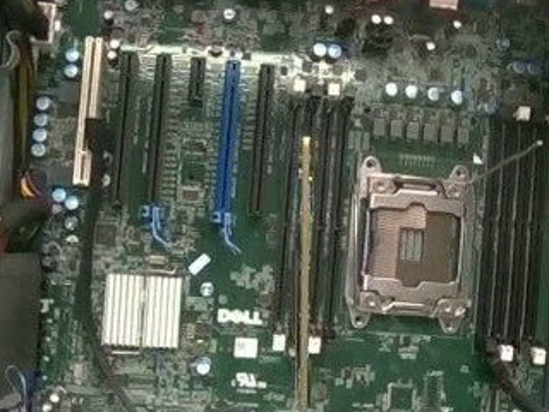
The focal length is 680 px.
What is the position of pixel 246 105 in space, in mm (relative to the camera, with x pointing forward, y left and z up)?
(407, 17, 60)

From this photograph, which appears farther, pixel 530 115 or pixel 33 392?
pixel 530 115

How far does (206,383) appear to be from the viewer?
39.8 centimetres

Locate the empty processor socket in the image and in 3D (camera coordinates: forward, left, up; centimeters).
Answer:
(417, 248), at (41.2, -8.7, -2.6)

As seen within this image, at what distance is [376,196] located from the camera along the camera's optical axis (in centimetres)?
40.7

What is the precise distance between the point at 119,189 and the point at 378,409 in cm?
20.2

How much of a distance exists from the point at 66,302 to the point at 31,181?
0.077 meters

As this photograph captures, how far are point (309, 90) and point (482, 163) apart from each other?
0.117m

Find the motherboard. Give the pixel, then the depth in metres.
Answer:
(232, 366), 0.400 metres

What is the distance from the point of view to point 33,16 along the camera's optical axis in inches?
13.26

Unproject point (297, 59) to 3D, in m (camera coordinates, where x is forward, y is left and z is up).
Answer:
(0.412, -0.014, 0.089)

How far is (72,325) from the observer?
39.3 centimetres

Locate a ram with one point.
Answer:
[307, 296]

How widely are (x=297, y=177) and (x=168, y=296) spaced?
4.06 inches

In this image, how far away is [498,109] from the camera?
16.44 inches

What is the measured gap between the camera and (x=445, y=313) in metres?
0.408

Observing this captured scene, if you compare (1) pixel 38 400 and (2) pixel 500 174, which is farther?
(2) pixel 500 174

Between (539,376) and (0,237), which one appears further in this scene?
(539,376)

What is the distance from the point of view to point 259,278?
0.404 metres

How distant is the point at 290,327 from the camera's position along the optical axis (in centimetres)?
40.1
